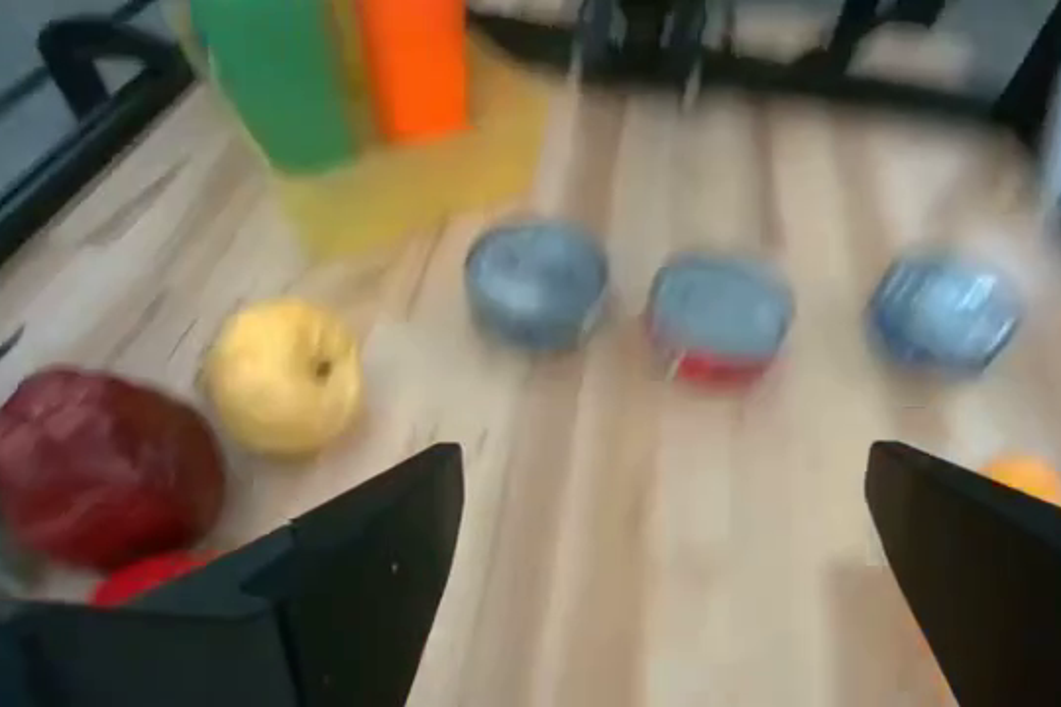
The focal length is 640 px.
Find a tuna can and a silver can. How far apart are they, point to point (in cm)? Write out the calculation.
Tuna can: at (722, 301), depth ≈ 38.7 cm
Silver can: at (944, 307), depth ≈ 40.4 cm
Difference in the image plane ≈ 14.5 cm
Depth difference = 40.4 − 38.7 = 1.7 cm
Total distance = √(difference in the image plane² + depth difference²) = √(14.5² + 1.7²) = 14.6 cm
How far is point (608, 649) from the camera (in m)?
0.284
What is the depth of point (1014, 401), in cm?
40.3
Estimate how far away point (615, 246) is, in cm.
45.2
